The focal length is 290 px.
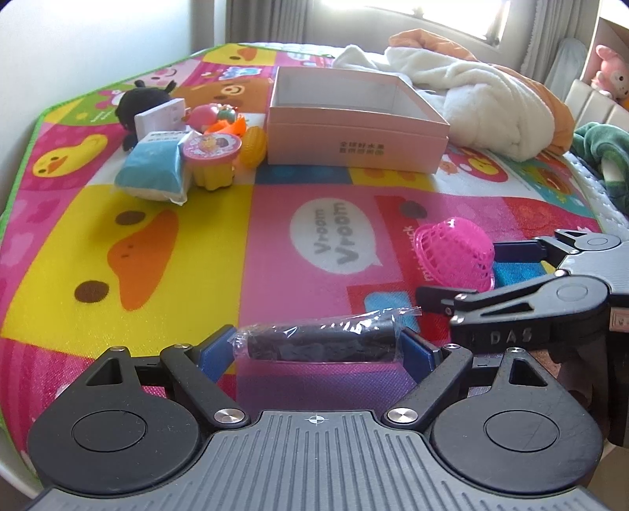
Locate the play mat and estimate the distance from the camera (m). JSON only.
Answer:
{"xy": [157, 236], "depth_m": 0.211}

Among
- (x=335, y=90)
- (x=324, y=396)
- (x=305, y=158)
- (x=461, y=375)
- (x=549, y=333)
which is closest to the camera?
(x=461, y=375)

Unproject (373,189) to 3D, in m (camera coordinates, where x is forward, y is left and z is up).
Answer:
(0.282, -0.057, 0.068)

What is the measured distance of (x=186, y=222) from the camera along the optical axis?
0.742 feet

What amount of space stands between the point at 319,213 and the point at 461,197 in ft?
0.566

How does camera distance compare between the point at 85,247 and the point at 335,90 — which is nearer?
the point at 85,247

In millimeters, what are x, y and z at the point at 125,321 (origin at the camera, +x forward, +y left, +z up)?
(155, 121, -40)

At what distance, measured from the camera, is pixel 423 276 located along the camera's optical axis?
8.24 inches

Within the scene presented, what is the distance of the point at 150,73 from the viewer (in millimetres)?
511

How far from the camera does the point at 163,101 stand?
1.022ft

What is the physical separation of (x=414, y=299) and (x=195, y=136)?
0.241 m

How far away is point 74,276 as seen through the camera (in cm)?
16.9

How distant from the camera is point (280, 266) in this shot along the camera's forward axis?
205mm

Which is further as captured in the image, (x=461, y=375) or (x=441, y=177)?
(x=441, y=177)

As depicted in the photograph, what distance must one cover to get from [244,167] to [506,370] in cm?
28.9

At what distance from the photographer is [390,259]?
22.0cm

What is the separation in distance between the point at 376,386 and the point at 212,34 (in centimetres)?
146.2

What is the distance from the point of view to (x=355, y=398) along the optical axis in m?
0.143
